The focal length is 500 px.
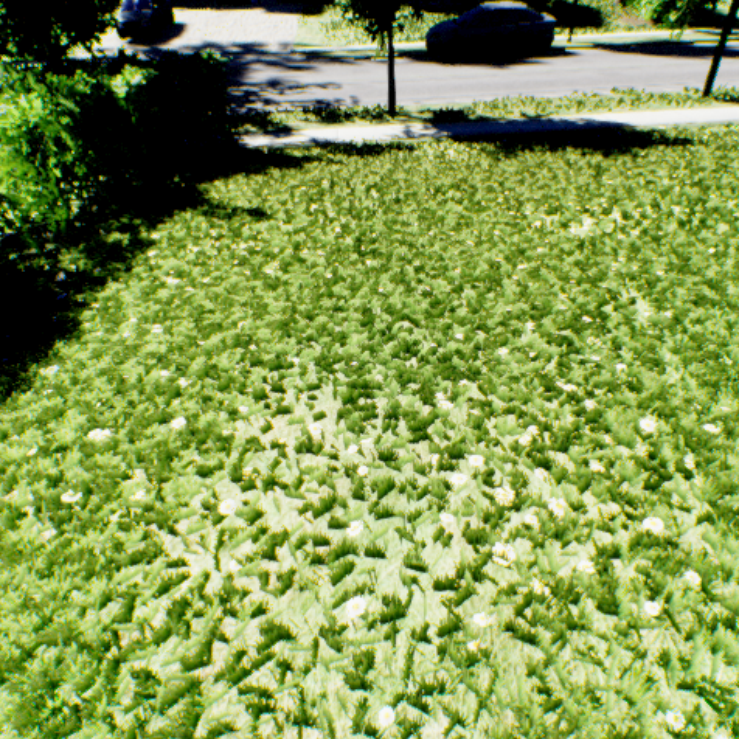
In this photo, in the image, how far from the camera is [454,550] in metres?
2.11

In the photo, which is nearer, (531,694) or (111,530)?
(531,694)

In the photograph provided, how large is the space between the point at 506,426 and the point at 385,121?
36.2 ft

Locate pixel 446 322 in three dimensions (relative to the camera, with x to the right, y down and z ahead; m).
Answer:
(0.57, -0.35, 3.61)

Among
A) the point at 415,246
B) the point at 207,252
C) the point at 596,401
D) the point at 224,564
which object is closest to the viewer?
the point at 224,564

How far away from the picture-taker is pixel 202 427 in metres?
2.89

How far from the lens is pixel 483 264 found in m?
4.46

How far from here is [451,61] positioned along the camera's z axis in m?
18.8

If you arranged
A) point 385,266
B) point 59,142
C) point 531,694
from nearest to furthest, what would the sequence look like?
point 531,694, point 385,266, point 59,142

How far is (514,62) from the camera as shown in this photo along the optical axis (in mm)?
17892

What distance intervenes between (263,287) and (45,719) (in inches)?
129

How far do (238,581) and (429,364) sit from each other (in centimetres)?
175

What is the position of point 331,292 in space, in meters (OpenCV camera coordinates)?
(-0.31, -0.65, 4.20)

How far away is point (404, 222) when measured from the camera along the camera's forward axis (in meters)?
5.64

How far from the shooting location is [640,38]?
20925mm

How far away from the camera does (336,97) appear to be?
1461 cm

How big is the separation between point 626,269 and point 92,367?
4360 mm

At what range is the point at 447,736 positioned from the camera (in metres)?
1.58

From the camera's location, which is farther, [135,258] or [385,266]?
[135,258]

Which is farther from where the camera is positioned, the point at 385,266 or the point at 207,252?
the point at 207,252

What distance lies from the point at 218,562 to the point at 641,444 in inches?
83.6

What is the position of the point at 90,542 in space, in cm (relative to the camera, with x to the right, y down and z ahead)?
(-123, 77, 229)

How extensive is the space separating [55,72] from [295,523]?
34.2 ft
